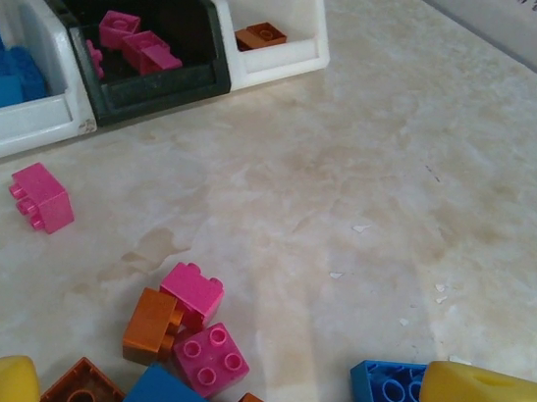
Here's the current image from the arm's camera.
**Farther from the gripper's fingertips: the white tray seen at (7, 123) or the lone magenta brick seen at (41, 197)?
a. the white tray b. the lone magenta brick**
a

**The lone magenta brick seen at (41, 197) is fixed in place; which horizontal direction should the black tray seen at (164, 93) be shifted to reach it?
a. left b. right**
a

**In image coordinates, must the lone magenta brick seen at (41, 197) move up or down to reach the black tray seen at (164, 93)?
a. down b. up**
b

